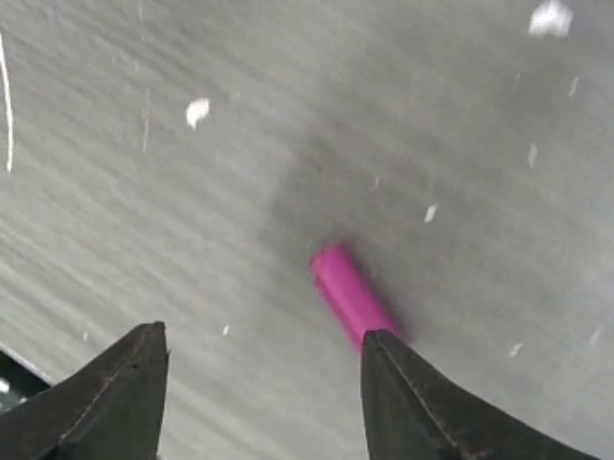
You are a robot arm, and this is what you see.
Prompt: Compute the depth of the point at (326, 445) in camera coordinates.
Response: roughly 23.1 centimetres

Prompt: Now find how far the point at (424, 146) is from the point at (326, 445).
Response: roughly 10.4 centimetres

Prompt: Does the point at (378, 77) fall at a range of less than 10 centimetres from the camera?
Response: no

